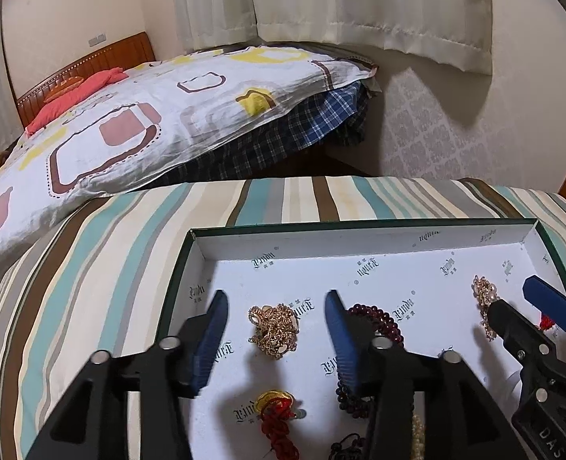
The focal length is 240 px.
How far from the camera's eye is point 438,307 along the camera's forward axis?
14.2 cm

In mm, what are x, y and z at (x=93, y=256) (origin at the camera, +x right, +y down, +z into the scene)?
(-198, 27, 198)

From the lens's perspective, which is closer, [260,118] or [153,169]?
[153,169]

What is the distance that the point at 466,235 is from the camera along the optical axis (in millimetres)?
161

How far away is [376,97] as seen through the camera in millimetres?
709

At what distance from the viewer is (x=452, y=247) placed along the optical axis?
0.559 feet

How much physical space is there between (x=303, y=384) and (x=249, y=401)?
33 millimetres

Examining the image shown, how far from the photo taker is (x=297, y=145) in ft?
1.987

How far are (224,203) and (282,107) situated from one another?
35.6 cm

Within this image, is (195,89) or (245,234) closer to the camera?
(245,234)

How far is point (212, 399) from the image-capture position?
0.115 m

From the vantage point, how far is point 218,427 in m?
0.102

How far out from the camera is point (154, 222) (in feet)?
0.741

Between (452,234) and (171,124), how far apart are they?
474 mm

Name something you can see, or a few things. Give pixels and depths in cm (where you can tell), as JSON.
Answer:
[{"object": "gold chain necklace", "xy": [274, 331]}, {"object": "shallow green-rimmed box", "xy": [356, 224], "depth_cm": 15.9}]

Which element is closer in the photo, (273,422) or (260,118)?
(273,422)

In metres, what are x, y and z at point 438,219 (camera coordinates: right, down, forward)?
(0.118, -0.008, 0.158)

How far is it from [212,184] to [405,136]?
0.719 metres
